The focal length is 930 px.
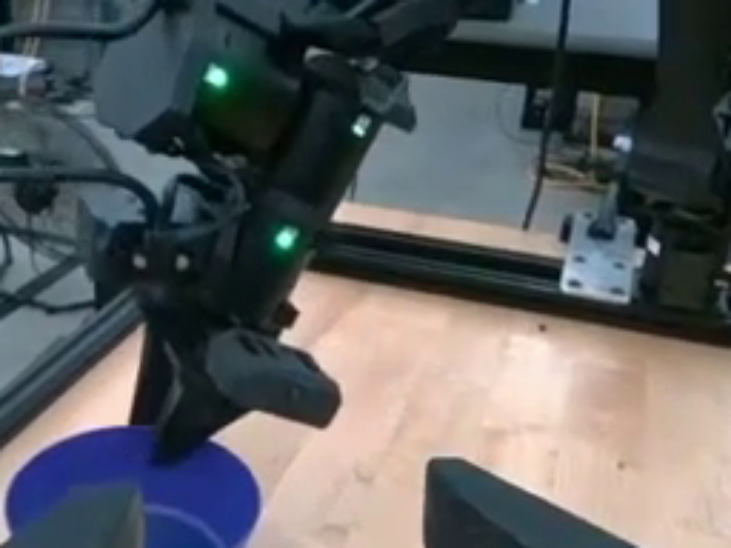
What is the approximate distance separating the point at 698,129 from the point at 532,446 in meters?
0.249

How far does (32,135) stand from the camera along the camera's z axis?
2.634 m

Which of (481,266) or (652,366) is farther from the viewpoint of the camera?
(481,266)

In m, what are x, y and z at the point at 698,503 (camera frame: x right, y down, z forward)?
(0.181, 0.129, 0.548)

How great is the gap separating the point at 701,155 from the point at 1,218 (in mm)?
2537

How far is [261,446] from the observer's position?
0.553 meters

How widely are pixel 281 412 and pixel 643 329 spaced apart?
427mm

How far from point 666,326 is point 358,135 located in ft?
1.315

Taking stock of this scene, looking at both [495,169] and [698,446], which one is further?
[495,169]

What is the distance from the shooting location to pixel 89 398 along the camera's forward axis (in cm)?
58.2

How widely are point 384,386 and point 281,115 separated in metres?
0.272

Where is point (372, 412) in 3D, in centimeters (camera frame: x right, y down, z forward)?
(0.3, 8.9, 60.1)

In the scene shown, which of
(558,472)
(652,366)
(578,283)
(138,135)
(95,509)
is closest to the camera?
(95,509)

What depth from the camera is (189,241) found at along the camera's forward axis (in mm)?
411

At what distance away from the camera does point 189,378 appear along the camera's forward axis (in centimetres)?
43.3

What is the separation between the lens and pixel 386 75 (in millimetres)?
440

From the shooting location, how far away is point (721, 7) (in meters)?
0.625

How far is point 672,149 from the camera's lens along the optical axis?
27.27 inches

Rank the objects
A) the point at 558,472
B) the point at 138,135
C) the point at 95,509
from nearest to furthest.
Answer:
the point at 95,509 → the point at 138,135 → the point at 558,472

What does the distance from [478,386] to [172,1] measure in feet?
1.197

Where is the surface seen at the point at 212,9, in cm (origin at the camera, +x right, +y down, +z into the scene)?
(-6.2, -10.6, 37.3)

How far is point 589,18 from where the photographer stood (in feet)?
3.876

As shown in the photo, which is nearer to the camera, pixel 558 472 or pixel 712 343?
pixel 558 472
